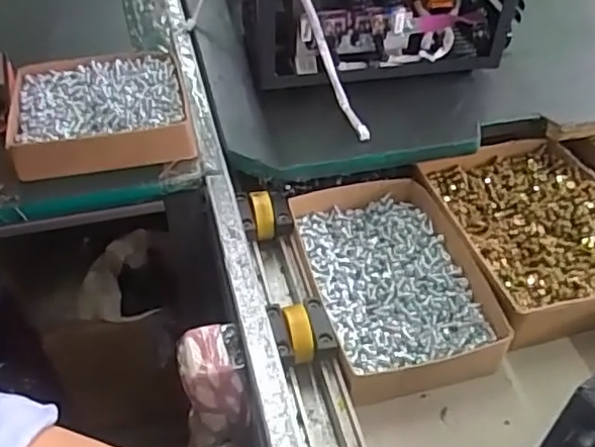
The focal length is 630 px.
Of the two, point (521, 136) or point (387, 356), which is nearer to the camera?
point (387, 356)

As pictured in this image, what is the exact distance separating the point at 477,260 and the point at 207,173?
0.266 meters

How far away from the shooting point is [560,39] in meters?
0.786

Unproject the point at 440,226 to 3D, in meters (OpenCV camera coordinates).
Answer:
(0.141, 0.002, 0.623)

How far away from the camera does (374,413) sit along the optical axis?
1.701 ft

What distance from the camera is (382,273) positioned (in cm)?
59.5

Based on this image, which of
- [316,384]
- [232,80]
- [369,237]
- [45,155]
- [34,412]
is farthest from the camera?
[232,80]

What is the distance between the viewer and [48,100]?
63.2 cm

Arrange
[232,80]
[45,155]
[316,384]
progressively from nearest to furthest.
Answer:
[316,384] → [45,155] → [232,80]

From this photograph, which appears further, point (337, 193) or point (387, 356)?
point (337, 193)

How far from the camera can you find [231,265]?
1.700 feet

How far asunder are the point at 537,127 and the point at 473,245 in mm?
172

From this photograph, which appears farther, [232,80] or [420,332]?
[232,80]

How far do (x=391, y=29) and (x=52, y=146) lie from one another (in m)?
0.362

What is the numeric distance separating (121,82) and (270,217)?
0.709ft

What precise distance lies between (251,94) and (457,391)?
14.63 inches

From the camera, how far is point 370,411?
0.519m

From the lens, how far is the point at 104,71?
65.6 cm

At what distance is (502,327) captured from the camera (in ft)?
1.732

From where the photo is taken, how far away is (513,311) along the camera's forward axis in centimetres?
53.2

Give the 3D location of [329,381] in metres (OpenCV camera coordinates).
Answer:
(0.026, 0.125, 0.501)

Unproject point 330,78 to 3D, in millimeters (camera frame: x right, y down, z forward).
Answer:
(36, -155, 675)

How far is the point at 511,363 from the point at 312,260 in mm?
199
